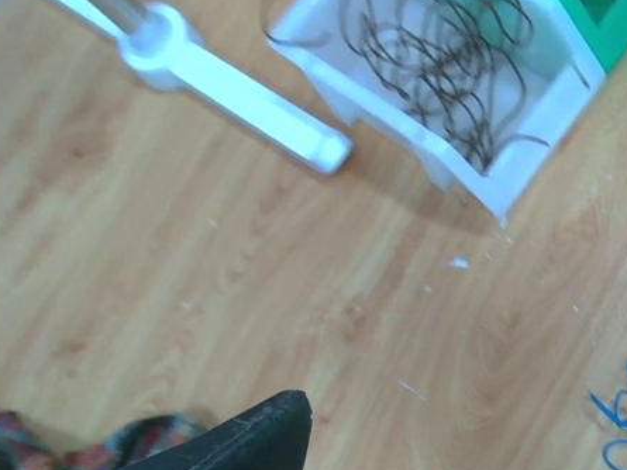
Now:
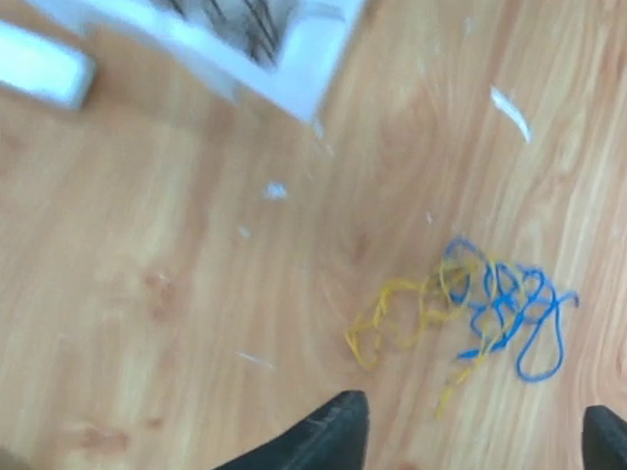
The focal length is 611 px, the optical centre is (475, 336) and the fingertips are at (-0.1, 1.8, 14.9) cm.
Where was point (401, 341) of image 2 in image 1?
[532, 400]
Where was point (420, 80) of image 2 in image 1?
[591, 200]
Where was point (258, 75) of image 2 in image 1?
[471, 175]
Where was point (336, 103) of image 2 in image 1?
[521, 205]
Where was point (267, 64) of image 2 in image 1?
[478, 167]
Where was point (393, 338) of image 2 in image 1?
[526, 396]
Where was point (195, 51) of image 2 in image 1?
[428, 150]
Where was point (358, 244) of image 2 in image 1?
[514, 316]
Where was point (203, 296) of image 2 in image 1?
[385, 330]
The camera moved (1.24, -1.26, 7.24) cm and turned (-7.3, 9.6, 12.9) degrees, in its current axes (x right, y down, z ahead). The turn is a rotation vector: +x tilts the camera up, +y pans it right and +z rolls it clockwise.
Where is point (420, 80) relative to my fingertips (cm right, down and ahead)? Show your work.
In image 1: (591, 200)
Lens distortion: small
Corrected for the turn = (591, 200) rotated by (7.3, -9.6, -12.9) degrees = (448, 107)
Parallax in x = 448 - 420 = 28 px
Pixels from centre = 448 - 475 = -27 px
Depth = (focal length · move right - pixels from centre · move ahead) / parallax = (611 · 1.24 - (-27) · 7.24) / 28 = (757.64 - (-195.48)) / 28 = 953.12 / 28 = 34.0 cm
Right of the camera ≈ -3.1 cm
Down from the camera ≈ -14.4 cm
Offset = (right, down, depth) - fingertips = (-3.1, -14.4, 34.0) - (-0.1, 1.8, 14.9) = (-3.0, -16.2, 19.1) cm
Between the fingers? no
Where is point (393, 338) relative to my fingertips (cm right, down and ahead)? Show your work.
In image 1: (526, 396)
Lens distortion: small
Corrected for the turn = (526, 396) rotated by (7.3, -9.6, -12.9) degrees = (427, 317)
Parallax in x = 427 - 393 = 34 px
Pixels from centre = 427 - 475 = -48 px
Depth = (focal length · move right - pixels from centre · move ahead) / parallax = (611 · 1.24 - (-48) · 7.24) / 34 = (757.64 - (-347.52)) / 34 = 1105.16 / 34 = 32.5 cm
Right of the camera = (x - centre x) · depth / focal length = (393 - 475) · 32.5 / 611 = -4.4 cm
Down from the camera = (y - centre y) · depth / focal length = (338 - 336) · 32.5 / 611 = 0.1 cm
Offset = (right, down, depth) - fingertips = (-4.4, 0.1, 32.5) - (-0.1, 1.8, 14.9) = (-4.3, -1.7, 17.6) cm
Between the fingers? no
